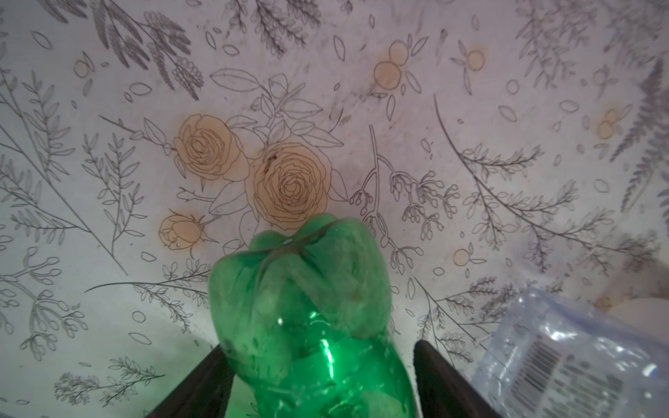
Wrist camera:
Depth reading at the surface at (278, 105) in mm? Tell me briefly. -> About 105mm from the camera.
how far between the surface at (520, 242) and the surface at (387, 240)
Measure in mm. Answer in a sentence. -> I get 72mm.
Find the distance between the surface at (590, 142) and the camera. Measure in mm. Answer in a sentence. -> The surface at (590, 142) sits about 118mm away.
